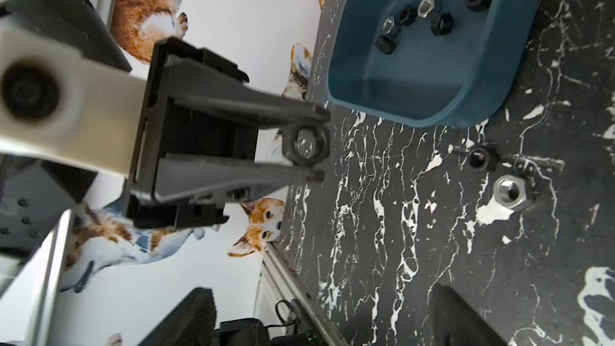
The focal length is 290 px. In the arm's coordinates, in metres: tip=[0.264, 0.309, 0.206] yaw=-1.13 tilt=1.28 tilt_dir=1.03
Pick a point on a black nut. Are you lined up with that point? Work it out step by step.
Black nut: at (306, 144)
Going straight down, the gripper lands at: (595, 298)
Offset right in the image ≈ -0.027 m
Offset up in the image ≈ 0.065 m
Image right, in the arm's axes = (cos(yaw), sin(yaw)) = (cos(-1.13), sin(-1.13)) = (0.427, -0.904)
Image up, in the arm's axes = (-sin(yaw), cos(yaw)) = (0.904, 0.427)
Move = offset right × image right + offset up × image up = -0.027 × (0.427, -0.904) + 0.065 × (0.904, 0.427) = (0.047, 0.052) m
Target = tip + move = (0.264, 0.309) + (0.047, 0.052) = (0.311, 0.361) m
Length of the move = √(0.047² + 0.052²) = 0.070 m
Lined up (within 0.02 m)? 0.070 ≥ 0.02, so no
